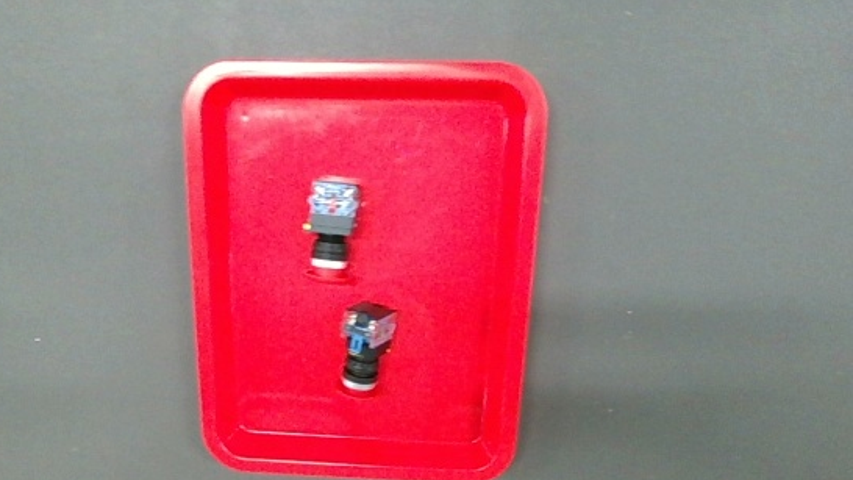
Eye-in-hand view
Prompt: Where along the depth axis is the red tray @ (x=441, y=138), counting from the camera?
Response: That's 46.3 centimeters.

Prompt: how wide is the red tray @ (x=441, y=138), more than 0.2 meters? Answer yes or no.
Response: yes

